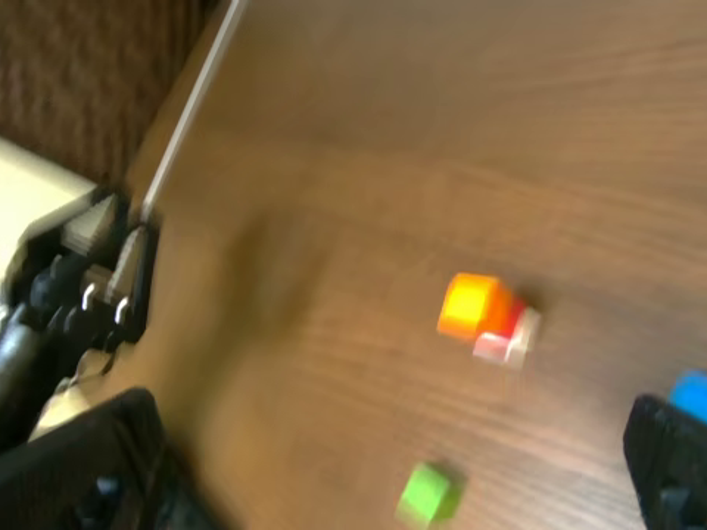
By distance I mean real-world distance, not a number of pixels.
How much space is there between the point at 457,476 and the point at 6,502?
0.925ft

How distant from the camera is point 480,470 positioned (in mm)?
295

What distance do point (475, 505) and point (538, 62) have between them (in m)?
0.35

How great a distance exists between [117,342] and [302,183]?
0.871ft

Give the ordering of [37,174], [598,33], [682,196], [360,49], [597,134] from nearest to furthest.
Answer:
1. [682,196]
2. [597,134]
3. [598,33]
4. [360,49]
5. [37,174]

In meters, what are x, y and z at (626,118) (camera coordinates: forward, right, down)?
(0.328, 0.194, -0.104)

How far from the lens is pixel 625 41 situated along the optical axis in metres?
0.35

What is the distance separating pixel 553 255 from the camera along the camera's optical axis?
0.32 m

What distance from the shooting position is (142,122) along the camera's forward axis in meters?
0.84

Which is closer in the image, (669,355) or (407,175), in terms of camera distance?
(669,355)

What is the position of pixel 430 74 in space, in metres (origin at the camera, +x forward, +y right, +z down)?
(0.479, 0.078, -0.191)

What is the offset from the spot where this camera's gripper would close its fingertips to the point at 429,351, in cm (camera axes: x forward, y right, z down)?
(25.5, 4.9, 3.2)

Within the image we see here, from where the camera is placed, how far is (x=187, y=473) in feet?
1.52

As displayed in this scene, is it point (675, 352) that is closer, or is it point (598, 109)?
point (675, 352)

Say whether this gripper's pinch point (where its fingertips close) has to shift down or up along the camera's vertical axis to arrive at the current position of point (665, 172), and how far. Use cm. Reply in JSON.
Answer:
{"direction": "up", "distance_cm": 9.1}

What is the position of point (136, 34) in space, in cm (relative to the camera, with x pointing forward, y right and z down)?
(79.1, -34.1, -36.4)

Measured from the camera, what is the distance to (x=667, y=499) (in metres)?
0.08

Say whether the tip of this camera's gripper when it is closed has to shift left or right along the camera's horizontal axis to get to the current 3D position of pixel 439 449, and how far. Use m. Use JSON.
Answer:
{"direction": "right", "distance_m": 0.050}

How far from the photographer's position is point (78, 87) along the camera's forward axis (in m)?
0.78

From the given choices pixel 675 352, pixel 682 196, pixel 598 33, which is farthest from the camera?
pixel 598 33

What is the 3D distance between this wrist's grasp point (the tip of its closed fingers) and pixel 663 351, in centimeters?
22.8

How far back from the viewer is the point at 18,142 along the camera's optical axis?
0.76 metres

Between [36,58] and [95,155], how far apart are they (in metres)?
0.15

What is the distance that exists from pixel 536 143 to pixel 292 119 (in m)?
0.33

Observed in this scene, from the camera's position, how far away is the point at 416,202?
1.380ft

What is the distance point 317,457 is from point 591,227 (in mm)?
266

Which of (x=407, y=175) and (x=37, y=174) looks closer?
(x=407, y=175)
